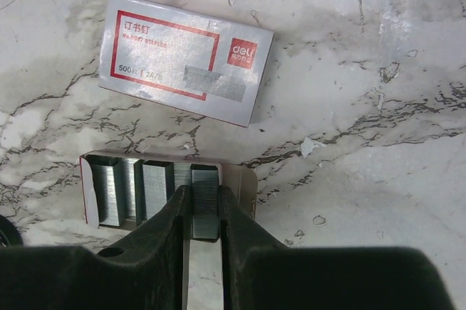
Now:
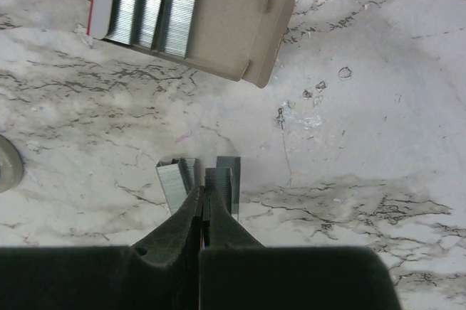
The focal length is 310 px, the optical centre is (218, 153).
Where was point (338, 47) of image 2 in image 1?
[305, 200]
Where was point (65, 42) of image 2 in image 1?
[78, 226]
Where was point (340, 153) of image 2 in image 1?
hidden
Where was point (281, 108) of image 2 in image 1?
hidden
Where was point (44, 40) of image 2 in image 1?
[63, 226]
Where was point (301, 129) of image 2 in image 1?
hidden
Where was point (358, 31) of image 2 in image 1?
[320, 185]
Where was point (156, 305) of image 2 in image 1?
on the gripper
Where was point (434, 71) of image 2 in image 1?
[410, 207]
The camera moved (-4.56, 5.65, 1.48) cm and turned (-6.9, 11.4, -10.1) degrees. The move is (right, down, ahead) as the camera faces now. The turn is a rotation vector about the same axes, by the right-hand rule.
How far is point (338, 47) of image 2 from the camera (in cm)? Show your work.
Same point in image 1: (305, 200)
Lens distortion: small
Without the rotation = (305, 200) rotated by (6.9, -11.4, 10.1) degrees = (235, 170)
Parallax in y = 170 - 47 = 123 px
Pixels from centre = 170 - 153 = 17 px
Depth = (focal length · move down - pixels from centre · move ahead) / parallax = (310 · 5.65 - 17 · 1.48) / 123 = (1751.5 - 25.16) / 123 = 1726.34 / 123 = 14.0 cm
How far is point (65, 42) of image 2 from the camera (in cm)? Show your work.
Same point in image 1: (78, 226)
Lens distortion: small
Without the rotation = (78, 226) rotated by (6.9, -11.4, 10.1) degrees = (-10, 160)
Parallax in y = 160 - 42 = 118 px
Pixels from centre = 160 - 153 = 7 px
Depth = (focal length · move down - pixels from centre · move ahead) / parallax = (310 · 5.65 - 7 · 1.48) / 118 = (1751.5 - 10.36) / 118 = 1741.14 / 118 = 14.8 cm
